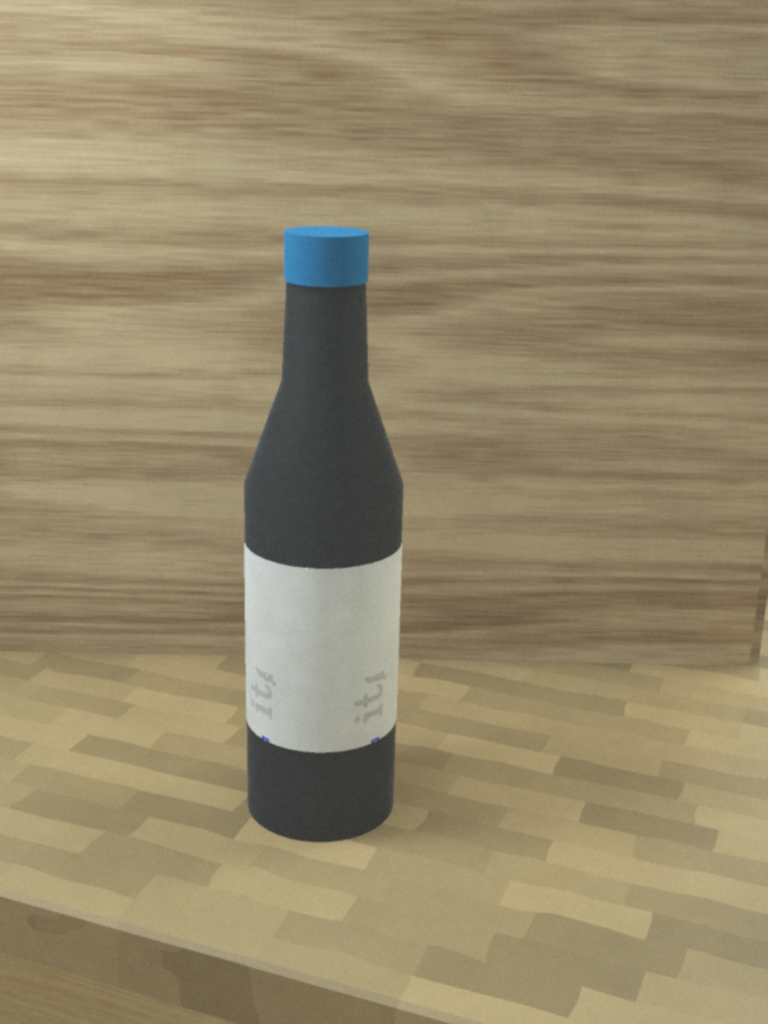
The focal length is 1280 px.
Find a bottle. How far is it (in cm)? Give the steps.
Position in the image: (322, 563)
Edges: (324, 226), (324, 841)
Size in the image = 841 - 226 = 615 px
Physical size ≈ 23.4 cm
Distance = focal length × physical size / size in the image = 1280 × 23.4 / 615 = 48.7 cm
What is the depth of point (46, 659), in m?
0.644
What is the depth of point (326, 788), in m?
0.492
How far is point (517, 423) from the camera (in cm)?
61.3
